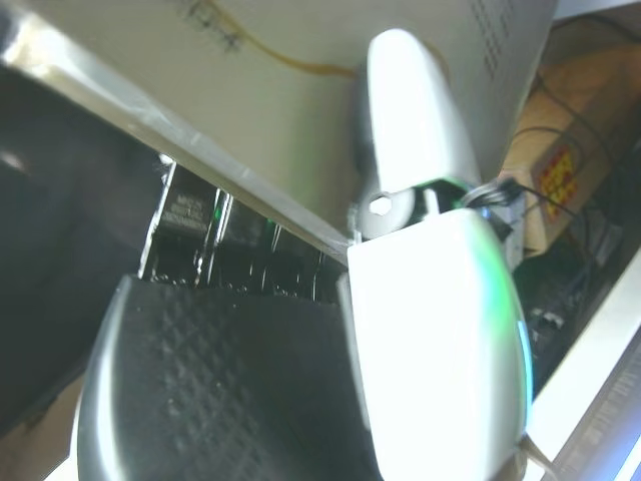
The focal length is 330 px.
Which lies at a shorter distance from the camera: the spot at (552,66) or the spot at (519,208)?
[A] the spot at (519,208)
[B] the spot at (552,66)
Answer: [A]
Find the distance between the spot at (531,160) and the camera.
[A] 76 centimetres
[B] 53 centimetres
Answer: [B]
What depth does the camera see the spot at (525,127) at?
[A] 57 centimetres
[B] 111 centimetres
[C] 214 centimetres
Answer: [A]
Could you estimate how far the spot at (592,106) is from the camera?
[A] 34 centimetres
[B] 58 centimetres
[C] 97 centimetres
Answer: [B]
distance the spot at (519,208) and the spot at (525,127)
[A] 141 centimetres
[B] 15 centimetres
[C] 67 centimetres
[D] 31 centimetres
Answer: [B]
Is the spot at (518,248) less than 150 centimetres out from the lens?
[A] Yes
[B] No
Answer: [A]
